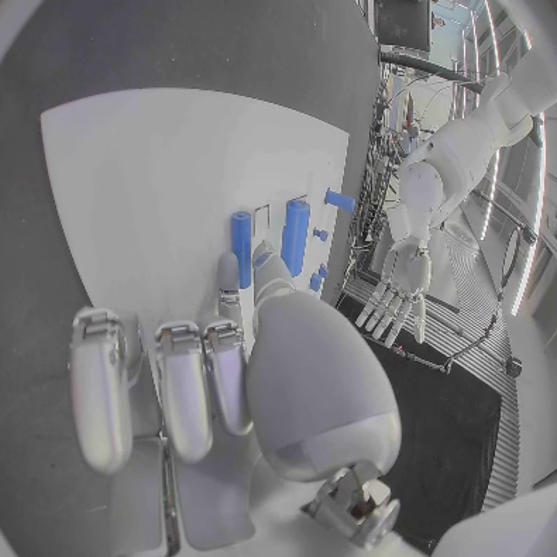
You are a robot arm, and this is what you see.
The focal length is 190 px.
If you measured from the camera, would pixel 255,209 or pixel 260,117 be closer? Pixel 260,117
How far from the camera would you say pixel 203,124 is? 0.095 m
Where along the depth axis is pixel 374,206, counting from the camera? 0.666 m
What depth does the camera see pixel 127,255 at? 0.080 m
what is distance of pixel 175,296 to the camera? 0.113 m
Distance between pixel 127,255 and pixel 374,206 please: 0.766 m
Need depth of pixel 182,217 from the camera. 0.104 m
